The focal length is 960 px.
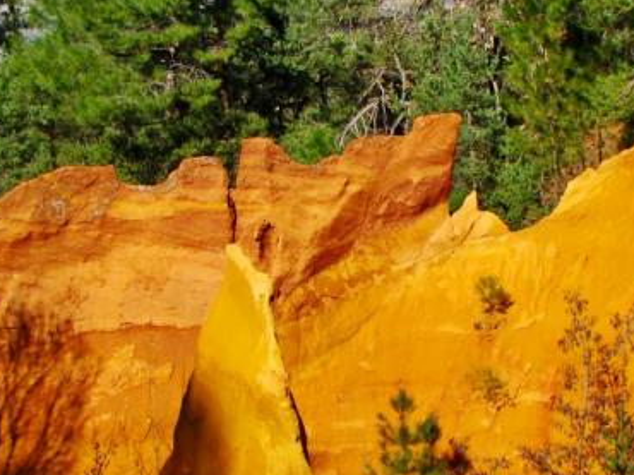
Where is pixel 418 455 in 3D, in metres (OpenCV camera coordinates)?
(1.16, 2.47, 10.93)

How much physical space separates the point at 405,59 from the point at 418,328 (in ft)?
46.4

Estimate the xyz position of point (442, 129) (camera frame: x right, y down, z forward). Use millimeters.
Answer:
(1806, -1547, 13683)

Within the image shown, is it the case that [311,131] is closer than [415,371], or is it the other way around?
[415,371]

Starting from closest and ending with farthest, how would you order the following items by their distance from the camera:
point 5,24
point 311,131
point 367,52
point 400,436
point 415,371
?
1. point 400,436
2. point 415,371
3. point 311,131
4. point 367,52
5. point 5,24

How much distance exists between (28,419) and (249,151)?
15.4 ft

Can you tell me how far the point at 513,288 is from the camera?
12.0 m

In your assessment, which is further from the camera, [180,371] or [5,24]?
[5,24]

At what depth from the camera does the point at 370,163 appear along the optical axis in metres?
13.8

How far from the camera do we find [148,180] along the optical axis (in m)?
23.6

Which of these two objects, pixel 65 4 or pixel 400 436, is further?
pixel 65 4

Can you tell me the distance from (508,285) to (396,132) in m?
14.4

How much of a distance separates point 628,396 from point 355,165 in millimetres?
5058

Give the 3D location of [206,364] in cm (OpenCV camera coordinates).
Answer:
(-99, 114, 865)

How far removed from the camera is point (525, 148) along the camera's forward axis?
19379mm

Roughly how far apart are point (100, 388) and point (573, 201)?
6.68 m

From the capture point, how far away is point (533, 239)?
1203 centimetres

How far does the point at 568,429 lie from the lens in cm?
1100

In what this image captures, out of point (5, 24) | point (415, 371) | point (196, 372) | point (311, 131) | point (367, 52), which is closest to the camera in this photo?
point (196, 372)

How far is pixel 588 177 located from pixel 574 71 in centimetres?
757

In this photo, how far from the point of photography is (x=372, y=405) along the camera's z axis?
1228cm

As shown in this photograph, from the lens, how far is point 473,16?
25.0m

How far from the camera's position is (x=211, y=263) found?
518 inches
